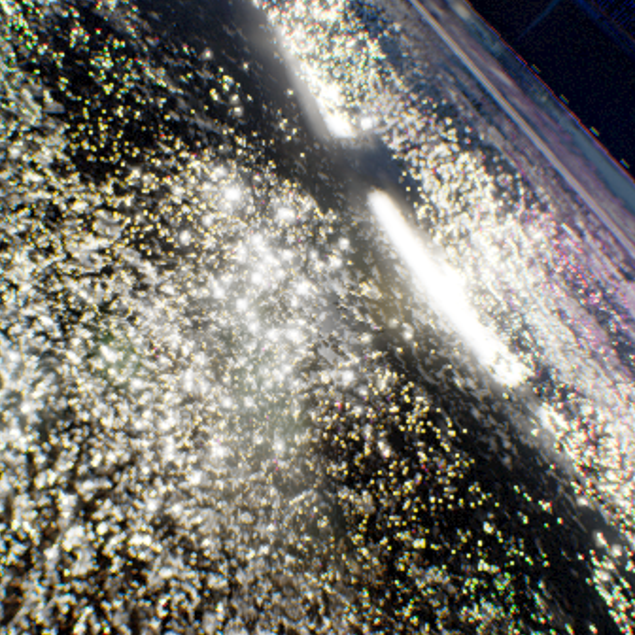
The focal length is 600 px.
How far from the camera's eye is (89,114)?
3.88 feet

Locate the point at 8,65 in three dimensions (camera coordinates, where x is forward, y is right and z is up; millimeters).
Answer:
(1101, -587, 477)

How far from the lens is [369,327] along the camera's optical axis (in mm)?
1410

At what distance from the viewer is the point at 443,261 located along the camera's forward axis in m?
2.03

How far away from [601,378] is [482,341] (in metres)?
0.83

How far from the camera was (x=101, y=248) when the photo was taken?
3.16 ft

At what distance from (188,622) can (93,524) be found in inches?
6.1

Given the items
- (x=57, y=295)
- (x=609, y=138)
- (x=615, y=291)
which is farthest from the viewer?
(x=609, y=138)

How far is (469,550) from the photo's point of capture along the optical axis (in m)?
1.13

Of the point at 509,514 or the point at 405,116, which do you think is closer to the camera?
the point at 509,514

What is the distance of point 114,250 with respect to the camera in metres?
0.98

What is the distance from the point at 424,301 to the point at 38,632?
52.6 inches

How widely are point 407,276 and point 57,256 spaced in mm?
1078

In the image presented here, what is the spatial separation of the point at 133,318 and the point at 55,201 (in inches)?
9.6

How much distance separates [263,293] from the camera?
1202mm

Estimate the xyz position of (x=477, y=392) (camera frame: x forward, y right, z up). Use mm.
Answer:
(1582, 399, -191)

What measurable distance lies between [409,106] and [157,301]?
8.37 ft

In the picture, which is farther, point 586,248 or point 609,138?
point 609,138

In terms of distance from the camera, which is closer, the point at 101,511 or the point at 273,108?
the point at 101,511

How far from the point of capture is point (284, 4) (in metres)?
2.81

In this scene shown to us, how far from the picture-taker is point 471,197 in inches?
112

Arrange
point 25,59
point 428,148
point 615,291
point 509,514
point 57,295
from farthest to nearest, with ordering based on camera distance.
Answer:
point 615,291 > point 428,148 > point 509,514 > point 25,59 > point 57,295

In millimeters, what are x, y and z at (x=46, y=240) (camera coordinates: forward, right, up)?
(890, -416, 117)
